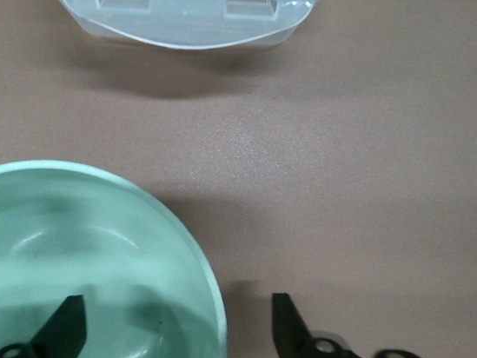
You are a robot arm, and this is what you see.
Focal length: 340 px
To avoid the green bowl at (x=20, y=235), the gripper should sidestep right.
From the green bowl at (x=20, y=235), the spot where the container at (x=190, y=9) is lies, in the camera's frame, 0.084 m to the right, 0.083 m up and 0.051 m back.
